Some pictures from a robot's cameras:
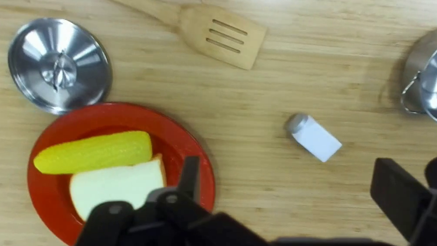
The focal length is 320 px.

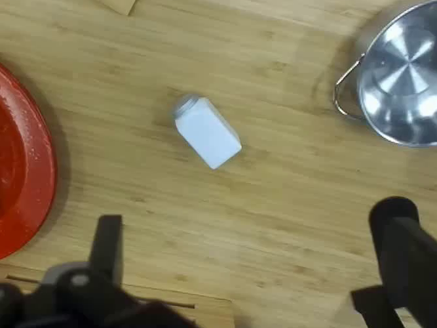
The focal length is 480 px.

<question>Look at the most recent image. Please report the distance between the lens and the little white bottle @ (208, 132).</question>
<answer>44.9 centimeters.</answer>
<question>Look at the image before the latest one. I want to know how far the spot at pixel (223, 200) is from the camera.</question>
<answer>50.7 centimeters.</answer>
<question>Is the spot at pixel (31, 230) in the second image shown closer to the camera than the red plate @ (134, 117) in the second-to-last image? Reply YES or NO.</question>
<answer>NO.</answer>
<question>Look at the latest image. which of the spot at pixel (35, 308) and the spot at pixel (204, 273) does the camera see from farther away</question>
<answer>The spot at pixel (204, 273).</answer>
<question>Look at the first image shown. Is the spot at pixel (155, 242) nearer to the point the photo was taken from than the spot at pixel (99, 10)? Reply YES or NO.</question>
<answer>YES.</answer>
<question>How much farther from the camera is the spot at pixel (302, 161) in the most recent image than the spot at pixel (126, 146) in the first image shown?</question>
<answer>8.7 centimeters.</answer>
